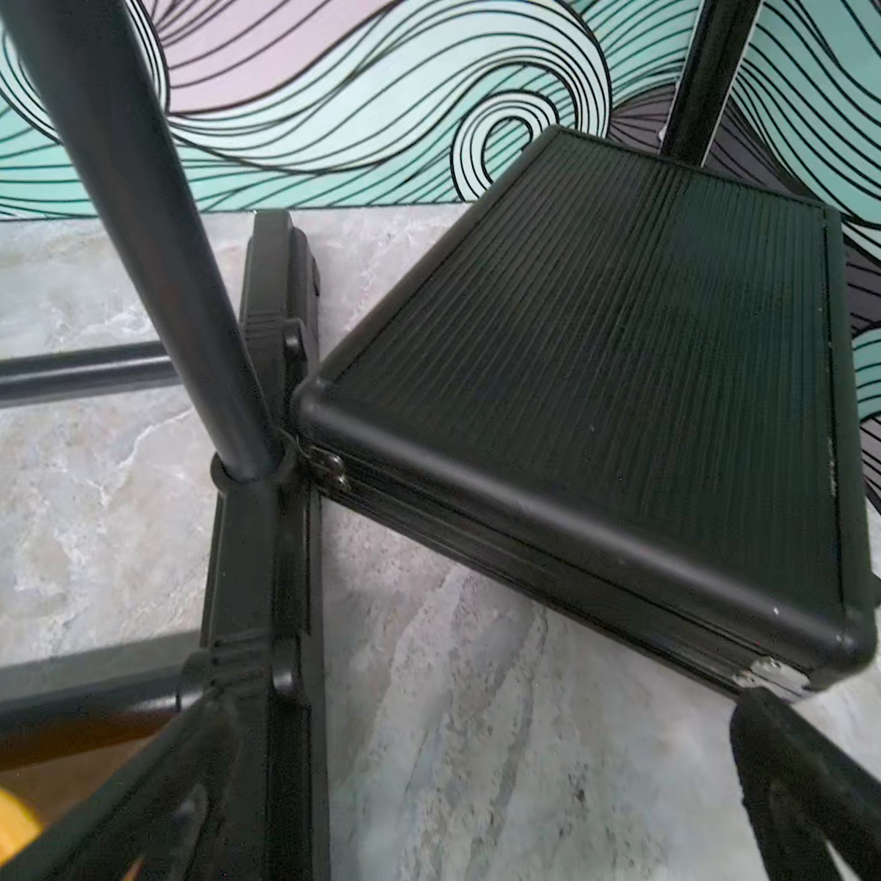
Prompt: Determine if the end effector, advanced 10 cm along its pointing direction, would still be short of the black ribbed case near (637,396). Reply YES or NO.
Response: YES.

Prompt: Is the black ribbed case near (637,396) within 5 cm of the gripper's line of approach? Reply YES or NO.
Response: NO.

